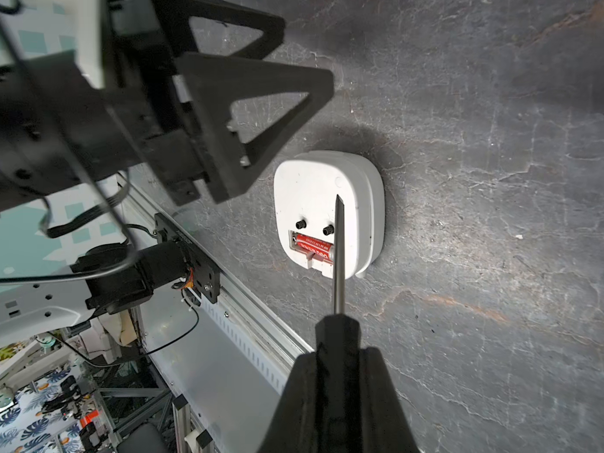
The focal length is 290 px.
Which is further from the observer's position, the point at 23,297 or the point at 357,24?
the point at 23,297

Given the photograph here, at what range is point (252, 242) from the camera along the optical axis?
0.378 metres

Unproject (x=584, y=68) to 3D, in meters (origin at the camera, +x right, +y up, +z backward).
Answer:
(0.137, 0.071, -0.121)

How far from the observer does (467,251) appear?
0.187 m

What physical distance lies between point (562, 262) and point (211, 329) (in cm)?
52.8

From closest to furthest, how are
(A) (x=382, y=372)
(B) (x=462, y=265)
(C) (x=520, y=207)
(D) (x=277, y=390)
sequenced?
(A) (x=382, y=372)
(C) (x=520, y=207)
(B) (x=462, y=265)
(D) (x=277, y=390)

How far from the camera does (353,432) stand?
64 mm

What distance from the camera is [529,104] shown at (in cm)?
14.1

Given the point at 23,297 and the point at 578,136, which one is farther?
the point at 23,297

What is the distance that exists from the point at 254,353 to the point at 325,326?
418mm

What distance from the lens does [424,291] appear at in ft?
0.723

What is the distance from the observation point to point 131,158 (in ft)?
0.545

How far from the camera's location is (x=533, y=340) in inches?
6.84

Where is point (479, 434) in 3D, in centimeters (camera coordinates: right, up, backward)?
(14.0, -15.2, -22.1)

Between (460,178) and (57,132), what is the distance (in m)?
0.216

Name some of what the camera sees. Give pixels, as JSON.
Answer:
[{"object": "screwdriver", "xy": [338, 251]}]

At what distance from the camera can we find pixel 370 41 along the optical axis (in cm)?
19.4

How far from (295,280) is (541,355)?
22.8cm
